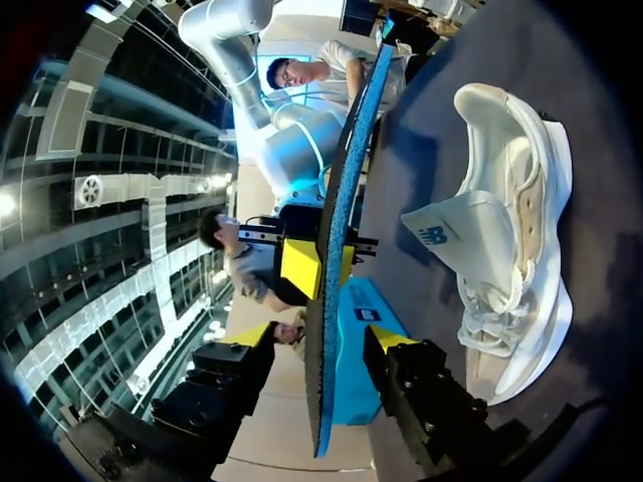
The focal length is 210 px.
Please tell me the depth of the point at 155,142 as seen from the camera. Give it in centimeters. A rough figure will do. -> about 340 cm
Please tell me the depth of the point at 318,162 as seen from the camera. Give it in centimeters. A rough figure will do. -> about 33 cm
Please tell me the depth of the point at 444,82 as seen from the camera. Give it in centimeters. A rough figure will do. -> about 28 cm
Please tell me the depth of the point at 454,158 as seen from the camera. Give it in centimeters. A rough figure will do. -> about 29 cm
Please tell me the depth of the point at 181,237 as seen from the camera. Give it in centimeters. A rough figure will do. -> about 507 cm
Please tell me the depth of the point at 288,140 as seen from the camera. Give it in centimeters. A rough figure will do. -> about 31 cm
